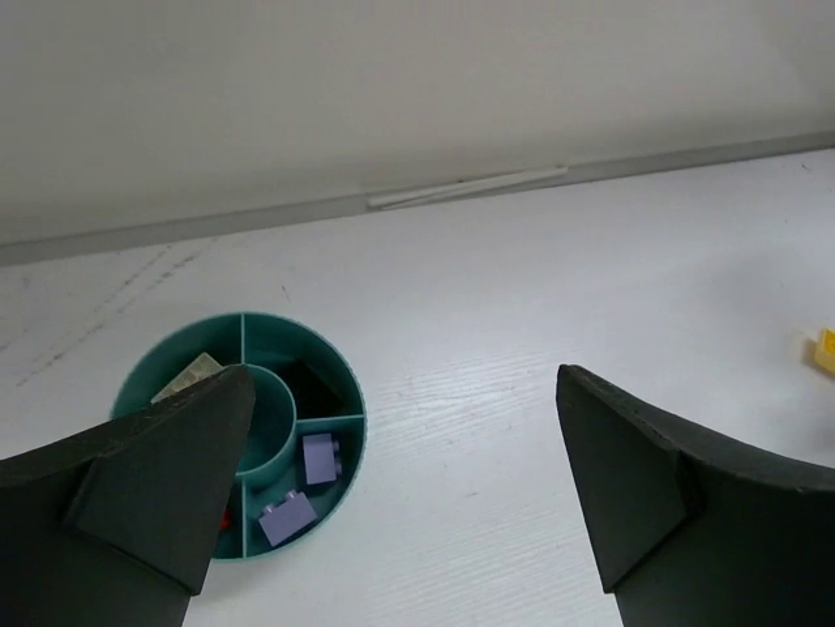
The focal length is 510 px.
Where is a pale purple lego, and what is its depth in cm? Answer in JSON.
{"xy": [282, 521], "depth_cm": 31.9}
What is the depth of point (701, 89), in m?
0.541
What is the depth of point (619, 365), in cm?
48.7
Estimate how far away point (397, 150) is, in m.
0.491
